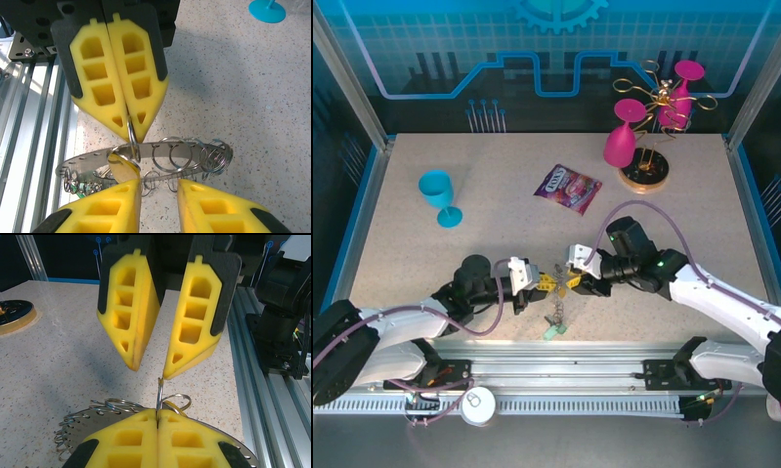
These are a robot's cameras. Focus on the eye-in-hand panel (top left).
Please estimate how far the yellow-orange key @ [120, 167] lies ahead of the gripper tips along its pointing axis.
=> 2.0 centimeters
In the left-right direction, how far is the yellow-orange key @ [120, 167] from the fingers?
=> 2.3 centimeters to the left
